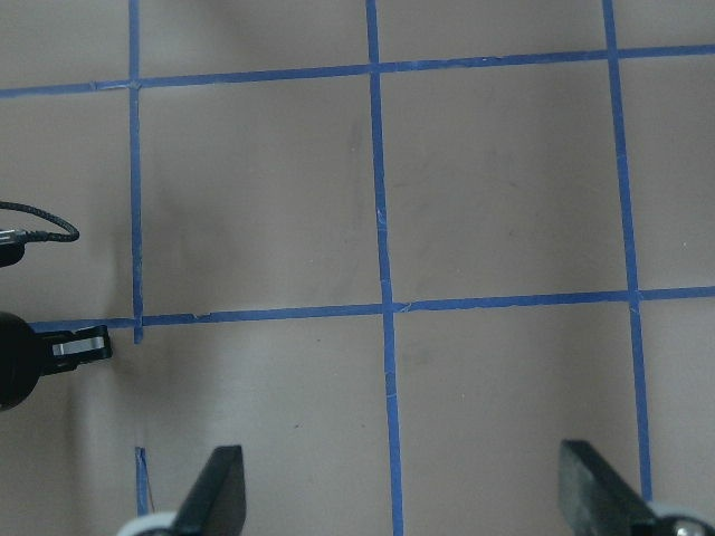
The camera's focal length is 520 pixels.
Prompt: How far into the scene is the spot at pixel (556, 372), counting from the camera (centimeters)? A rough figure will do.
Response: It's about 50 cm away.

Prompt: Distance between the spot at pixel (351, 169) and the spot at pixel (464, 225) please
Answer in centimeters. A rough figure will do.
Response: Estimated: 12 cm.

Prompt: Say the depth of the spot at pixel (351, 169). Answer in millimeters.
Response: 511 mm or so.

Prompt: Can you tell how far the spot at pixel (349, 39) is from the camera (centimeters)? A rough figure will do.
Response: Depth: 52 cm.

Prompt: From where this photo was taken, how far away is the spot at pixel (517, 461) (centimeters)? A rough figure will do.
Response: 50 cm.

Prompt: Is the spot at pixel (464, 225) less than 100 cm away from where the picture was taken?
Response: yes

